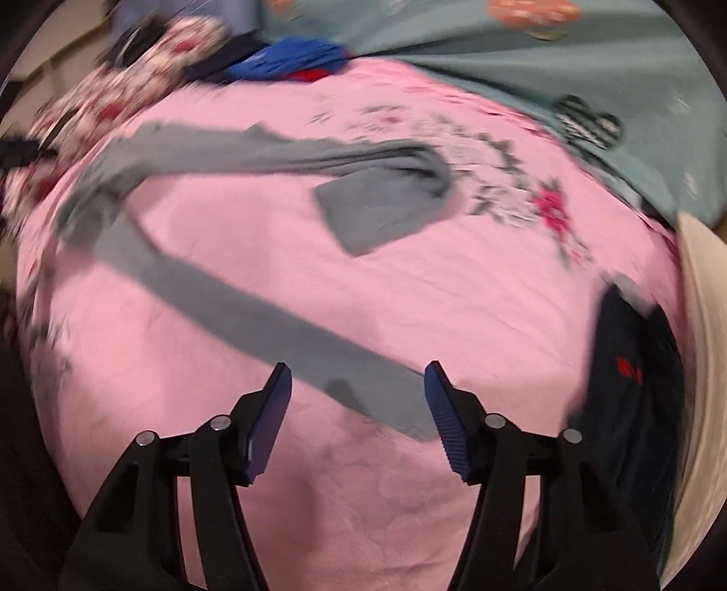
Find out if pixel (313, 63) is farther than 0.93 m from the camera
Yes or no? No
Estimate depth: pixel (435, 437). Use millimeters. Approximately 162 mm
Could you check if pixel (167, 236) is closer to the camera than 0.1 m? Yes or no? No
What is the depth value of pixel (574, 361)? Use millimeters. Approximately 199 mm
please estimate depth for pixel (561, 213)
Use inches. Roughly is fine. Approximately 11 in
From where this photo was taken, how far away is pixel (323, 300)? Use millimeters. Approximately 202 mm
